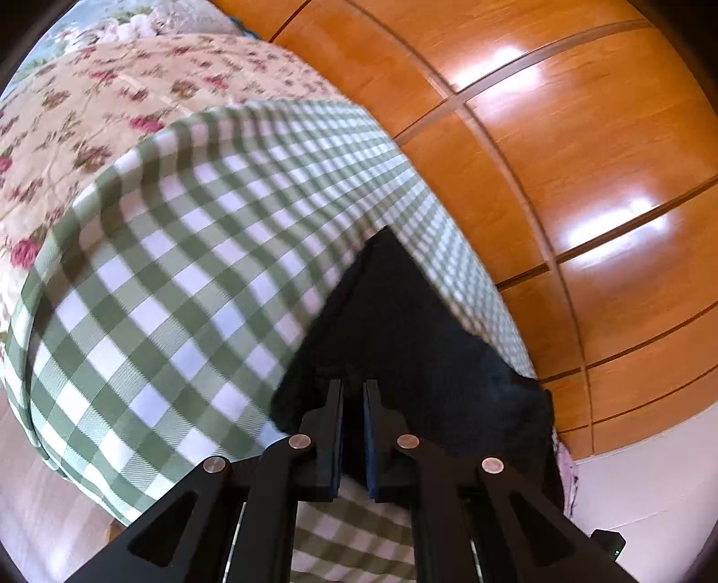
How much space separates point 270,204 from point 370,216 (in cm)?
12.9

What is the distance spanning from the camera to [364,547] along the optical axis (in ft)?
0.446

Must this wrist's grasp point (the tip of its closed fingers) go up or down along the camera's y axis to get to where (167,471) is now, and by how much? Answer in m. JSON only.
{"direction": "down", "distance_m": 0.036}

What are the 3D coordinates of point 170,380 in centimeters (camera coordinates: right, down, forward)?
(-8.4, 3.1, 10.2)

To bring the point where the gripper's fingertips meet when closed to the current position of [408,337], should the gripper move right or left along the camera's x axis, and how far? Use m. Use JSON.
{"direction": "right", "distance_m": 0.047}

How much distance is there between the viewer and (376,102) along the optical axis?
1.383 feet

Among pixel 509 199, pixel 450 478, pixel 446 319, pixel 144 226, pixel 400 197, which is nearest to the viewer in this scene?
pixel 450 478

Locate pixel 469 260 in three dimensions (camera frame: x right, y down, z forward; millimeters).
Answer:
(218, -98, 487)

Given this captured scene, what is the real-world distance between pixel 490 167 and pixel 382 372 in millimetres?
465

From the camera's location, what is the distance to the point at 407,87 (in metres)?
0.383

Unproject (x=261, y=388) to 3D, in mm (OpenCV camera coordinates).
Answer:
(-49, 41, 135)

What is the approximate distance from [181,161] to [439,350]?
0.267 m

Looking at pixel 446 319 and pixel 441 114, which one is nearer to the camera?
pixel 446 319

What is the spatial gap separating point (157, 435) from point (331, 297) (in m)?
0.143

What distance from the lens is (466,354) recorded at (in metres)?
0.290

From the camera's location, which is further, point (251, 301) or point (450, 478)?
point (251, 301)

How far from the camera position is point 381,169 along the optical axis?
0.353 m

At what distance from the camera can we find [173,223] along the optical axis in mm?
124

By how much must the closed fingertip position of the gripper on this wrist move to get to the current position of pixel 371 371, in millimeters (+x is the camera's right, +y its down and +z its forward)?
(12, 9, 63)

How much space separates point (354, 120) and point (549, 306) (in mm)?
591

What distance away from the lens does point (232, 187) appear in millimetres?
161

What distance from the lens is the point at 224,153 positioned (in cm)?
16.1

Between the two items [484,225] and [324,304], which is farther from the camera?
[484,225]

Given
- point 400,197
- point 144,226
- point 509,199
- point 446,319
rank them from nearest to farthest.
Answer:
point 144,226 < point 446,319 < point 400,197 < point 509,199

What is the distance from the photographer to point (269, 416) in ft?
0.433

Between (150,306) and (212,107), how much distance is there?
0.629 feet

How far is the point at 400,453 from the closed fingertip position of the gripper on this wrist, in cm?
6.1
